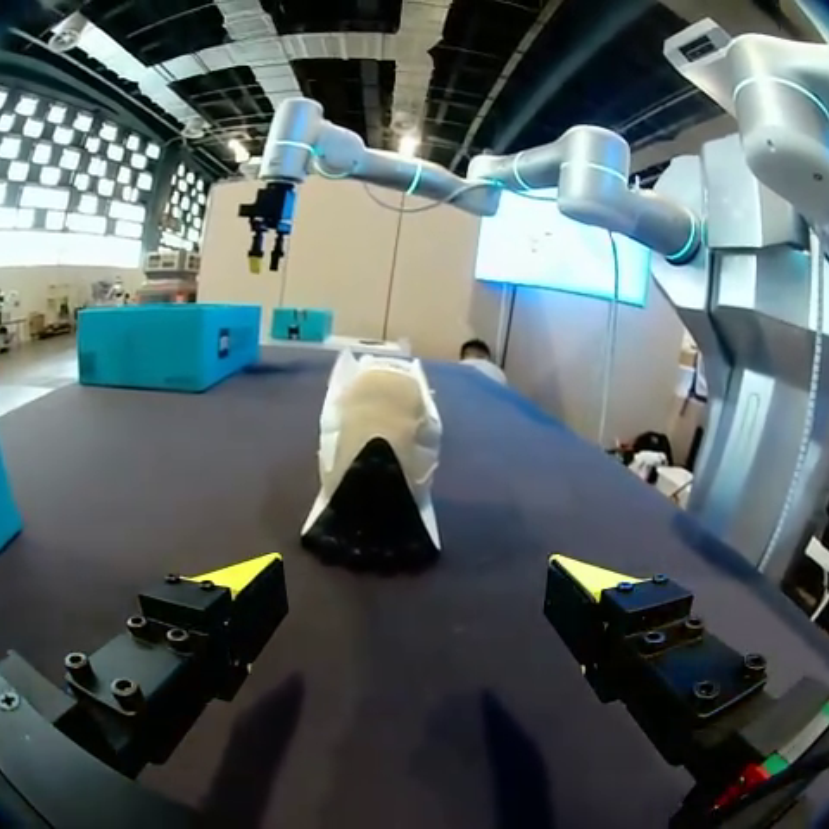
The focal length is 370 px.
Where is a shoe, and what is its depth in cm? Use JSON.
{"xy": [372, 453], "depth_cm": 19.8}
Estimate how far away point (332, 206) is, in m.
2.192
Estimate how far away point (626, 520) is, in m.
0.314
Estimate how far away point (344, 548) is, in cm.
21.3
